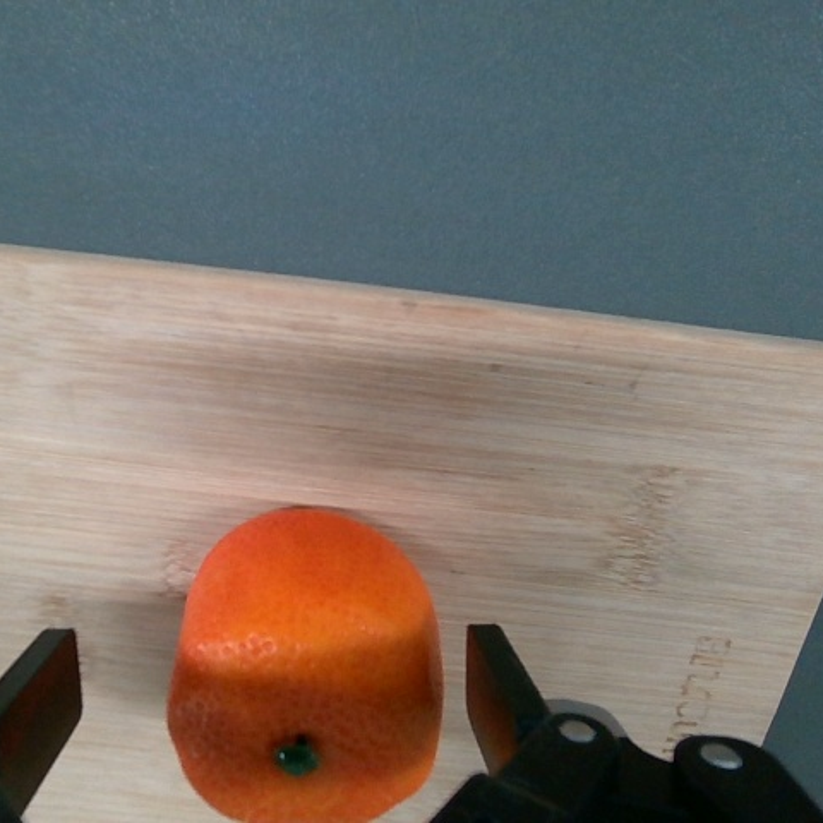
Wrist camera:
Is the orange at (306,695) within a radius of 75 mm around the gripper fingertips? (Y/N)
Y
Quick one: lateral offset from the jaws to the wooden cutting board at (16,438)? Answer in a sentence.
The sideways correction needed to align the end effector with the wooden cutting board at (16,438) is 6.9 cm to the left.
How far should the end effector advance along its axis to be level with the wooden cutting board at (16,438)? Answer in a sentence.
Looking down the gripper's axis, the fingertips are behind the wooden cutting board at (16,438) by 1.5 cm.
